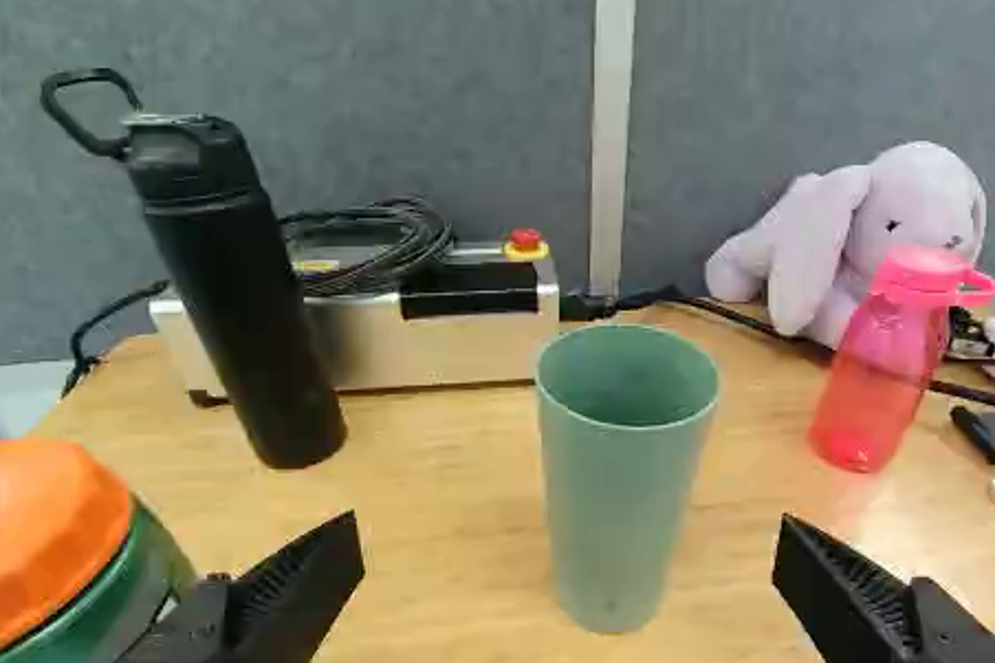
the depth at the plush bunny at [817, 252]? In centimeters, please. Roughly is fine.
50
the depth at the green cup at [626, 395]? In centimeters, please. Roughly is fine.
30
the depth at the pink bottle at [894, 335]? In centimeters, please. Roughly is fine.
37
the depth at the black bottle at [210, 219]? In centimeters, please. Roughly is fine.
32
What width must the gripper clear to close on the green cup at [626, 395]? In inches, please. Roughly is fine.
3
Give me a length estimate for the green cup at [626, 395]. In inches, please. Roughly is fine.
7
